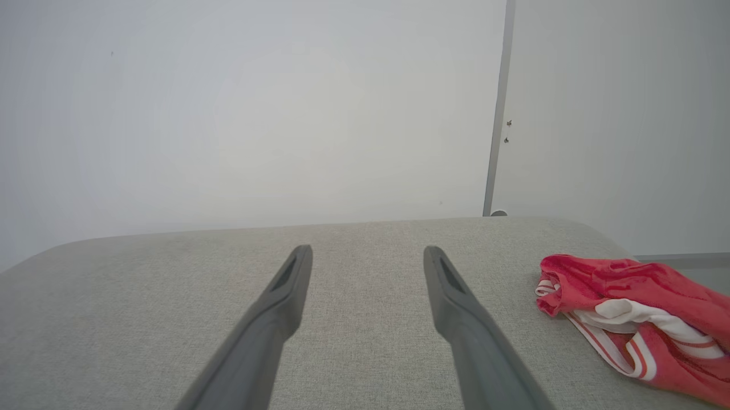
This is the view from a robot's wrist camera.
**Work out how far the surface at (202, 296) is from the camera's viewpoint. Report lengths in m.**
0.343m

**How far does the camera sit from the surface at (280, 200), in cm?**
67.1cm

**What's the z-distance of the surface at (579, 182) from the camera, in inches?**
25.1in

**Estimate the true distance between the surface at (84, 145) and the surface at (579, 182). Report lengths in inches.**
44.5in

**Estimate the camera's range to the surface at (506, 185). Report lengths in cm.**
64.8cm

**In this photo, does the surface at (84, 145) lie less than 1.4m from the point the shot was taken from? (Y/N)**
Y

